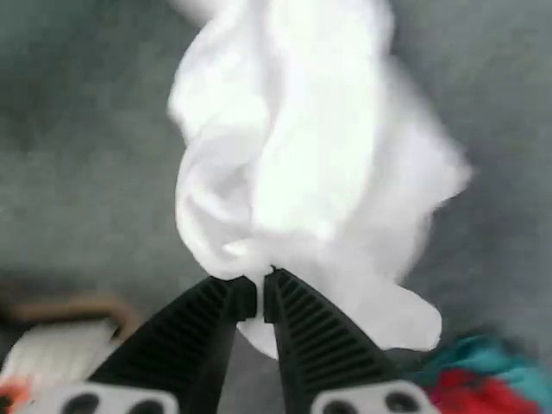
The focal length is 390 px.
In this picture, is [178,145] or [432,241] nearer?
[178,145]

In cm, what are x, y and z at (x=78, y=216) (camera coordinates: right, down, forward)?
(-12.2, 0.6, 23.1)

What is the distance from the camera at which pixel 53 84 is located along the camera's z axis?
0.208m

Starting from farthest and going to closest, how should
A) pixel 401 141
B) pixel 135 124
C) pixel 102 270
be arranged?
1. pixel 102 270
2. pixel 135 124
3. pixel 401 141

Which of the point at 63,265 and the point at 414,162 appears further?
the point at 63,265

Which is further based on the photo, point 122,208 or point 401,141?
point 122,208

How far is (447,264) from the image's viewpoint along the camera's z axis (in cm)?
25.6

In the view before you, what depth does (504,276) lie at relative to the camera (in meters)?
0.261

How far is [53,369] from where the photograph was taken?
9.67 inches

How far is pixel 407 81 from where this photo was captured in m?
0.220

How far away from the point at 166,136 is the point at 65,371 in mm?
163

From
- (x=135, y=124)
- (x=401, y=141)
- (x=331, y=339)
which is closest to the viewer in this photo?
(x=331, y=339)

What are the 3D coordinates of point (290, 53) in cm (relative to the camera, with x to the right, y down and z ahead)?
(0.3, -6.9, 17.4)

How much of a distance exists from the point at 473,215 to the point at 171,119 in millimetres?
192

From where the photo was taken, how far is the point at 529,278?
0.861 ft

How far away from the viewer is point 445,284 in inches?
10.27

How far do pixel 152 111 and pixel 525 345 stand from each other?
11.71 inches

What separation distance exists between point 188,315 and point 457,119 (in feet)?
0.642

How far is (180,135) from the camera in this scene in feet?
0.723

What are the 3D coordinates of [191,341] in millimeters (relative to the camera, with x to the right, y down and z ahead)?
(-22, 32, 93)

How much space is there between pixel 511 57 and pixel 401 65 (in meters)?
0.064

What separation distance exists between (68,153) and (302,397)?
0.200 meters

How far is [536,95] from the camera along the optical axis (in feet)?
0.747
